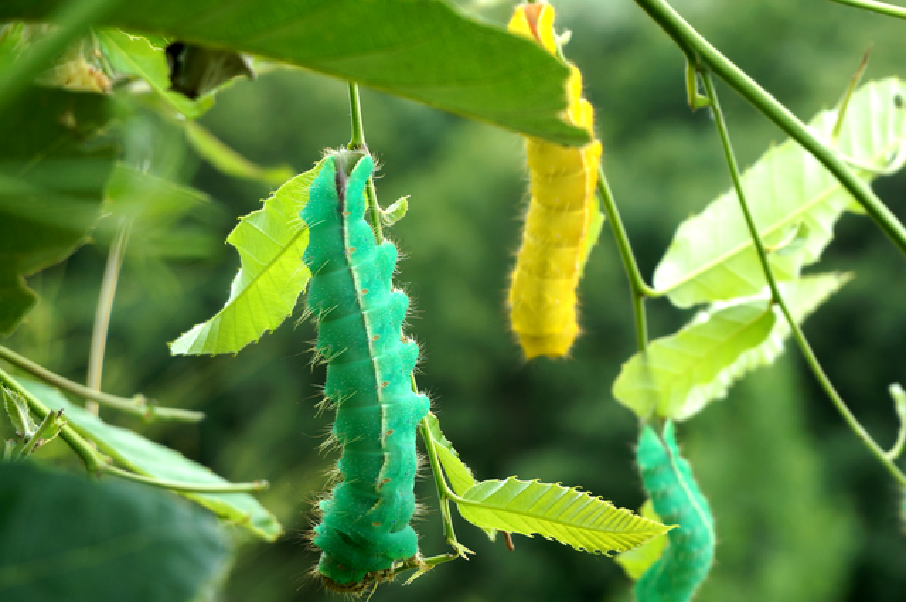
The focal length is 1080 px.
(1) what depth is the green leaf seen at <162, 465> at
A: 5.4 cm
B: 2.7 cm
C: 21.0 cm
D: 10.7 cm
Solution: C
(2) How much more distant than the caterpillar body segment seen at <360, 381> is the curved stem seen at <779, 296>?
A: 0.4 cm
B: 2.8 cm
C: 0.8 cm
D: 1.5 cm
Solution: B
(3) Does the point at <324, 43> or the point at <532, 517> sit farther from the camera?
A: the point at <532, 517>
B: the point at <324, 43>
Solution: A
